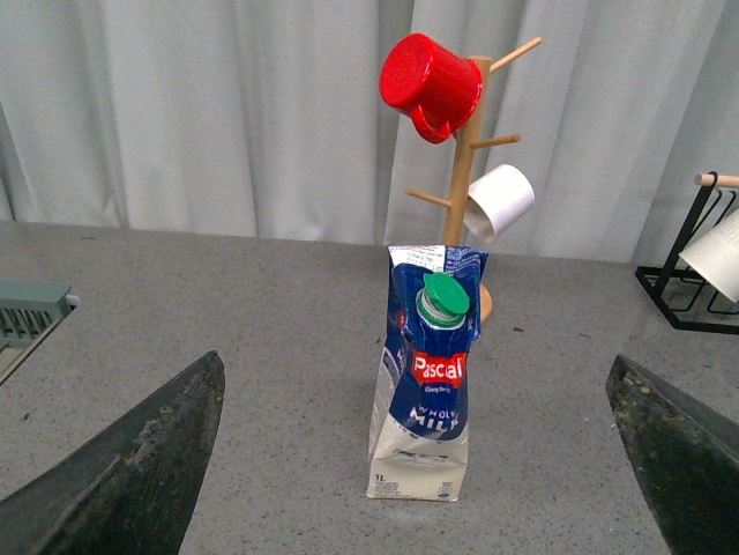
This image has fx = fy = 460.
Input: Distance of the spot at 336,411 relative to the spot at 236,328? Answer in cm. Roughly is fine. Say it as you would aloud.
Output: Seventeen centimetres.
Input: closest to cam between the spot at 733,234 and the spot at 292,208?
Output: The spot at 733,234.
Input: What depth would a depth sensor at the camera report for the spot at 236,328? Answer in cm. Roughly is fine. Say it as you would aloud.
Output: Fifty-three centimetres.
Input: Camera-to-spot at 336,411 range? Answer in cm. Roughly is fine. Say it as you would aloud.
Output: Forty-four centimetres.
Input: How much distance separates the camera from the spot at 278,458? Answer in cm. Roughly is fine. Say it as you would aloud.
Output: Thirty-nine centimetres.
Input: Does the spot at 641,301 fall at a range of less than 40 centimetres from the camera? Yes or no?
Output: No.
Input: camera to the spot at 540,148 distance pls
Answer in cm. Roughly is fine. Say it as you would aloud.
Output: Sixty-two centimetres.
Input: What's the spatial distance between the spot at 641,301 and the spot at 278,458? Answer in cm. Roughly is fine. Say it as you would aloud.
Output: Fifty-three centimetres.
